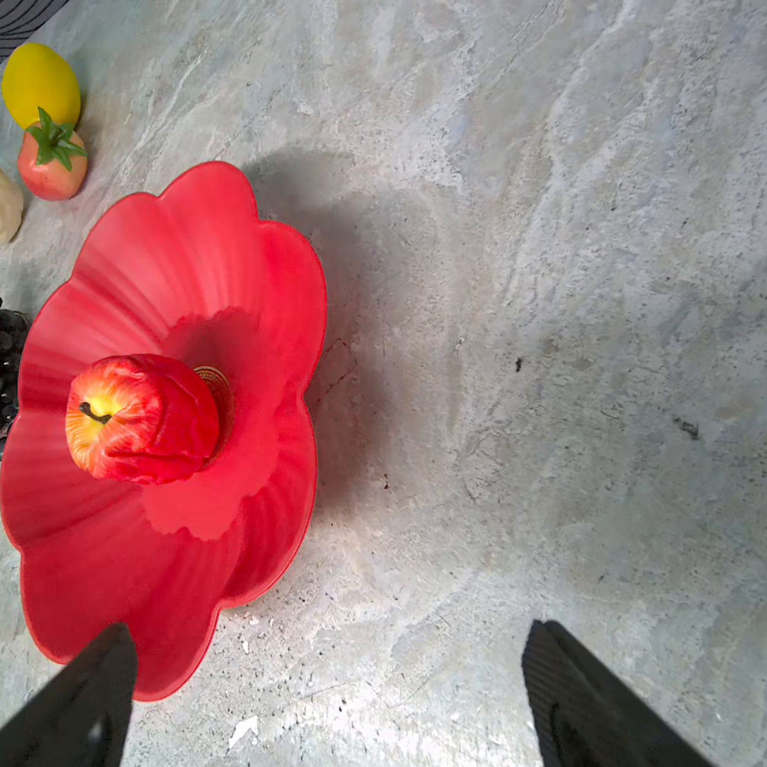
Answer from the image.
What's the minimum gripper opening that fits around the red apple @ (141, 410)? Give it in millimetres. Tell me briefly.
Answer:
About 75 millimeters.
Any idea how far the red scalloped fruit bowl @ (196, 281) is from the red apple @ (141, 410)? Give it in millimetres. Tell me briefly.
Answer:
104 millimeters or so.
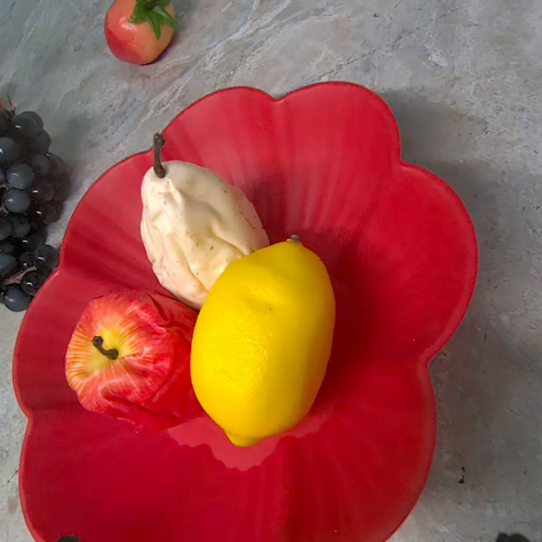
What's the minimum gripper opening that fits around the yellow lemon @ (260, 347)? Give it in millimetres. Tell me briefly.
Answer:
About 61 millimeters.
Any idea how far the yellow lemon @ (260, 347) is from the fruit bowl @ (187, 512)? Give it in millimetres. Tell me briefly.
Answer:
91 millimeters or so.
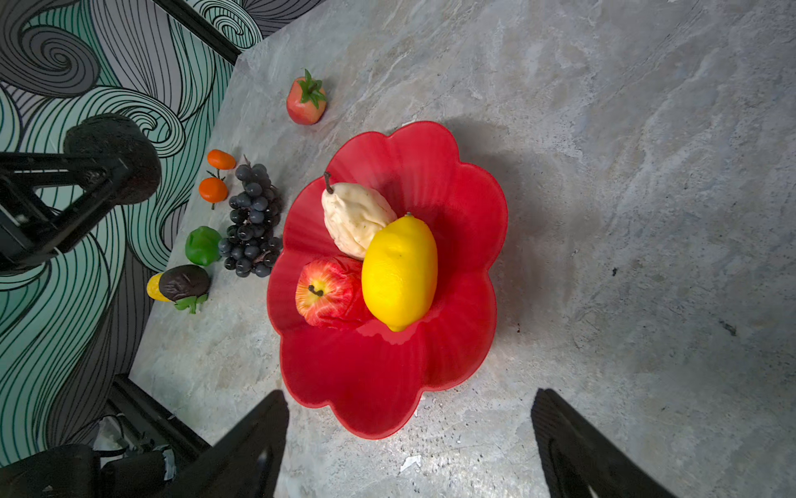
Any idea how far the fruit bowl @ (366, 370) is from the small yellow fruit @ (153, 286)? Give it in millimetres. Tell me briefly.
Answer:
438 millimeters or so.
